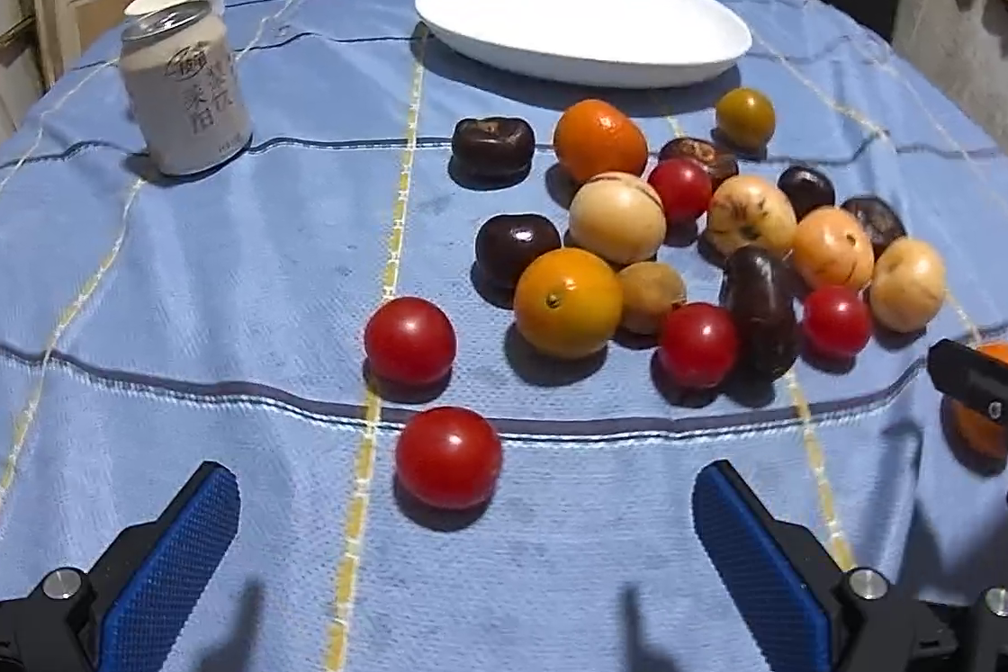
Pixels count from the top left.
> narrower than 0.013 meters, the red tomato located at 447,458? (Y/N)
N
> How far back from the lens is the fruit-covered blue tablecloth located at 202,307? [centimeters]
21.6 centimeters
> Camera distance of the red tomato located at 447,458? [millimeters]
146 millimeters
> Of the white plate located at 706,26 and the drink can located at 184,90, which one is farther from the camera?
the white plate
